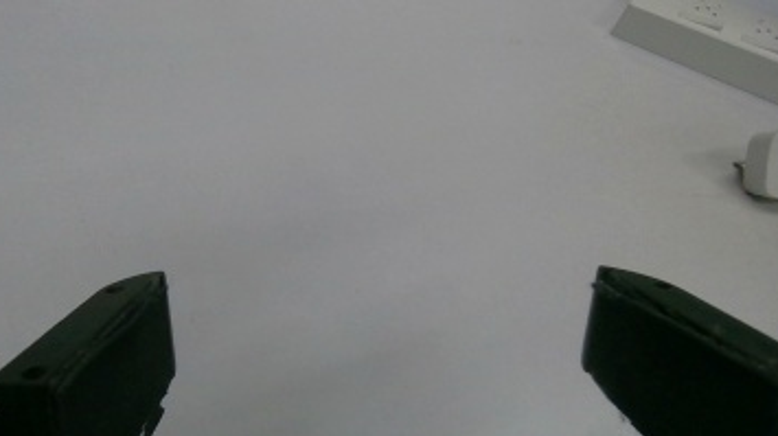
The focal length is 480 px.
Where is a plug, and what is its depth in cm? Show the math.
Location: (765, 169)
Edge pixels: (764, 134), (764, 196)
Span in pixels = 196 - 134 = 62 px
Actual span ≈ 3.2 cm
Distance = focal length × actual span / span in pixels = 480 × 3.2 / 62 = 24.8 cm
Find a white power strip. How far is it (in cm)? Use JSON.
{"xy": [713, 36], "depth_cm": 33.1}
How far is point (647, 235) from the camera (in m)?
0.23
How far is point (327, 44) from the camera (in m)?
0.30
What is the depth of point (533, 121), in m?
0.27
